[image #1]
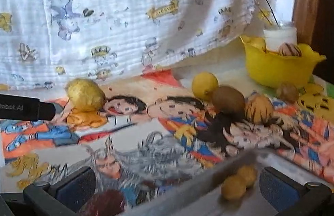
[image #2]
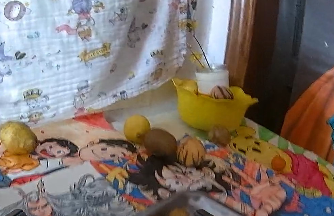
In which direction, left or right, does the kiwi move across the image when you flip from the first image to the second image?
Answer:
Left.
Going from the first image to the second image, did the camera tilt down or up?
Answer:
Up.
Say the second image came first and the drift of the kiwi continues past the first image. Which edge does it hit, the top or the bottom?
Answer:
The top.
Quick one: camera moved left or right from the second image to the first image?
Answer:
Left.
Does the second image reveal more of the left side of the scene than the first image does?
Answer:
No.
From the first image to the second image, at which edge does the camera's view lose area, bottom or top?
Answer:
Bottom.
